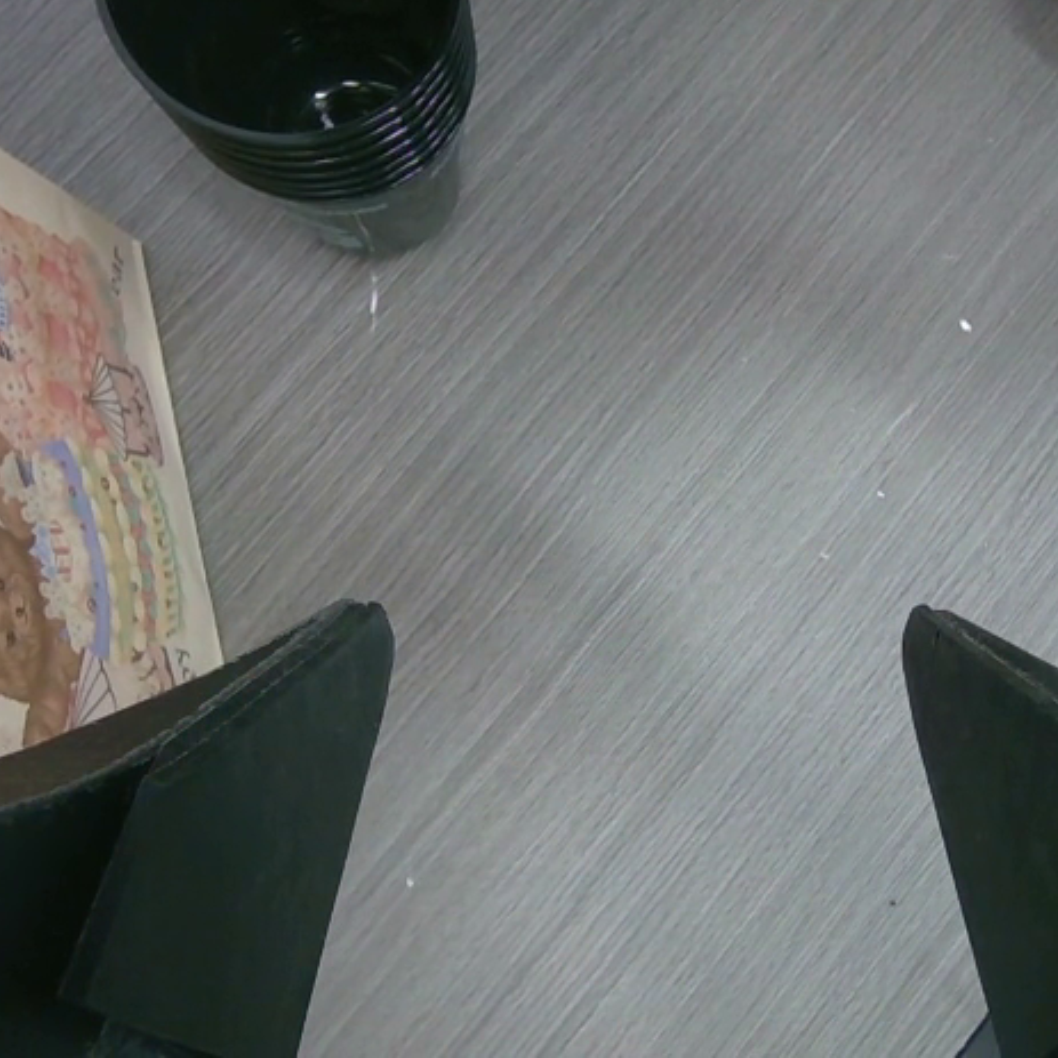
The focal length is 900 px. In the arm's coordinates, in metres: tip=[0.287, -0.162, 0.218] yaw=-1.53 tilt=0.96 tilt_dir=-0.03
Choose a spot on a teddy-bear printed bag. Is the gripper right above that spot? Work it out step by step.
Teddy-bear printed bag: at (71, 599)
Going straight down, the gripper lands at: (597, 602)
Error right in the picture ≈ -0.147 m
Error up in the picture ≈ 0.003 m
Picture right, in the arm's axes = (cos(yaw), sin(yaw)) = (cos(-1.53), sin(-1.53)) = (0.041, -0.999)
Picture up, in the arm's axes = (-sin(yaw), cos(yaw)) = (0.999, 0.041)
Move = error right · picture right + error up · picture up = -0.147 · (0.041, -0.999) + 0.003 · (0.999, 0.041) = (-0.003, 0.147) m
Target = tip + move = (0.287, -0.162) + (-0.003, 0.147) = (0.284, -0.015) m
Length of the move = √((-0.003)² + 0.147²) = 0.147 m
Lined up (within 0.02 m)? 0.147 ≥ 0.02, so no
